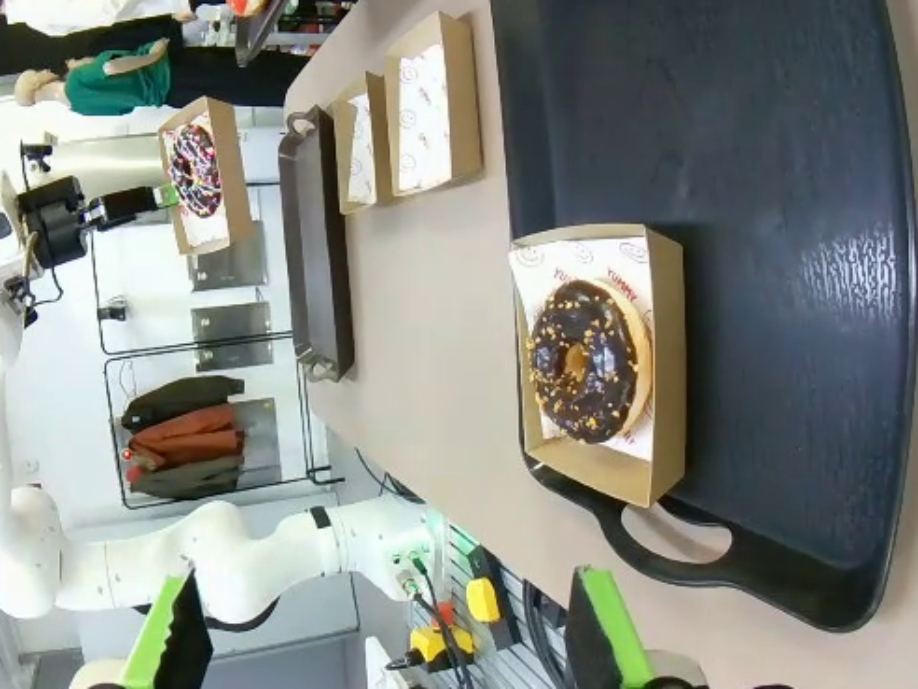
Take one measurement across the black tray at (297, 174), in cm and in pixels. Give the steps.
Real size ≈ 41.1 cm
Edges: (305, 115), (326, 379)
Apparent size = sqrt((326 - 305)^2 + (379 - 115)^2) = 265 px
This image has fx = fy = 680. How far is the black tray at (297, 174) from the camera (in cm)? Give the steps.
Depth = focal length * real size / apparent size = 680 * 41.1 / 265 = 105.5 cm
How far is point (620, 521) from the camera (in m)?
0.375
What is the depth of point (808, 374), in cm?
25.7
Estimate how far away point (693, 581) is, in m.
0.305
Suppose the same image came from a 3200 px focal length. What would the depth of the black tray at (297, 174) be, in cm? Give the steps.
Depth = focal length * real size / apparent size = 3200 * 41.1 / 265 = 496.3 cm
